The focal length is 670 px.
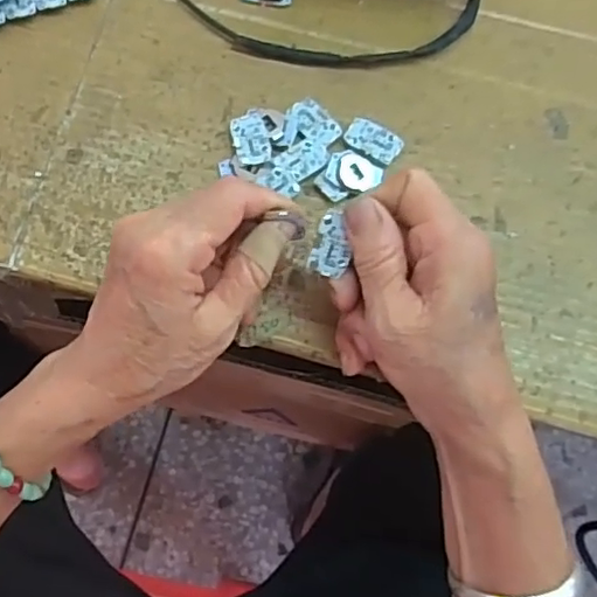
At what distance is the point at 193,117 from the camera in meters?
0.364

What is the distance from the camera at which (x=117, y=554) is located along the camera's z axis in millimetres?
993

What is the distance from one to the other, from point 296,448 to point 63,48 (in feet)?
2.755

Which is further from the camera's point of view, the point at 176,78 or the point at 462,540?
the point at 176,78

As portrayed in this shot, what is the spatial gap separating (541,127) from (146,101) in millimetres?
219

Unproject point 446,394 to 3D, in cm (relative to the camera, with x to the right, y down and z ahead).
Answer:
(5.9, 3.9, 29.4)

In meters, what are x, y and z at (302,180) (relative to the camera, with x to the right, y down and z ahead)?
(0.000, -0.063, 0.362)

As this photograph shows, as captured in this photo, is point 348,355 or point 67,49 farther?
point 67,49

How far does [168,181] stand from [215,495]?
31.58 inches

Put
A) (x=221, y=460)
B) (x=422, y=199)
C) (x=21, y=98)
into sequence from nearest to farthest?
(x=422, y=199), (x=21, y=98), (x=221, y=460)

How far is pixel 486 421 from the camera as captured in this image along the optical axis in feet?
0.982

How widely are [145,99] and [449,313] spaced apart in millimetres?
198

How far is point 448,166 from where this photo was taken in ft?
1.256

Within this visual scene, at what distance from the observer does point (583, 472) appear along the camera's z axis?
1197mm

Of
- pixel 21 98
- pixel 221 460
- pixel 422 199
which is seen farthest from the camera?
pixel 221 460

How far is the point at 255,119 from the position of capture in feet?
1.189

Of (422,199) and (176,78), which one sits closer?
(422,199)

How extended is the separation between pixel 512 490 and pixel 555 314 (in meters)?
0.106

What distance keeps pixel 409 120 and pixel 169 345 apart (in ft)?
0.640

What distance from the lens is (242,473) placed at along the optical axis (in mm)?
1075

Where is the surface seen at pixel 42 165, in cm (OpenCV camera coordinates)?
(-13.7, -7.1, 34.0)

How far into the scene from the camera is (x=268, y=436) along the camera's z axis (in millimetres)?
1094

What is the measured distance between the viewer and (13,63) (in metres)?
0.353
